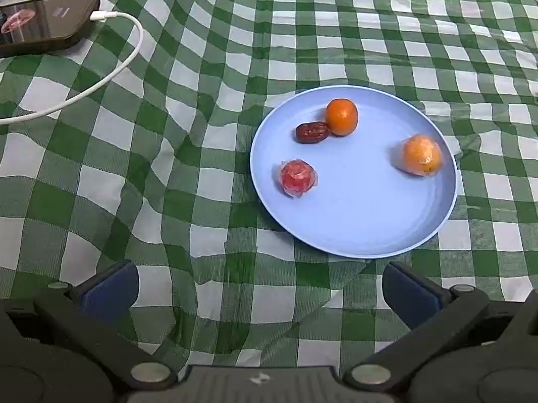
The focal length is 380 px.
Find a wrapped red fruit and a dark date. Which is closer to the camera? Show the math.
Wrapped red fruit: pixel (298, 178), depth ≈ 32.3 cm
Dark date: pixel (312, 132), depth ≈ 36.6 cm
Comparison: 32.3 < 36.6
Answer: wrapped red fruit
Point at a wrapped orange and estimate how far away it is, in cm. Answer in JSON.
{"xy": [422, 154], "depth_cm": 32.8}
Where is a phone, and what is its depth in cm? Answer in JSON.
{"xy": [22, 30], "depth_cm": 25.0}
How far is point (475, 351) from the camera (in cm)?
6.0
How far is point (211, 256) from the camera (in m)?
0.301
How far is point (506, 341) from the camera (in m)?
0.061
